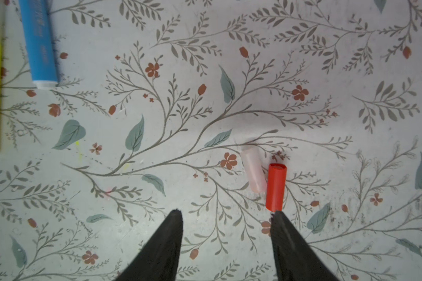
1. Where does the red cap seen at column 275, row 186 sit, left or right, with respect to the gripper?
right
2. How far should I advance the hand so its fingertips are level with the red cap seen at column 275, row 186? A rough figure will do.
5 centimetres
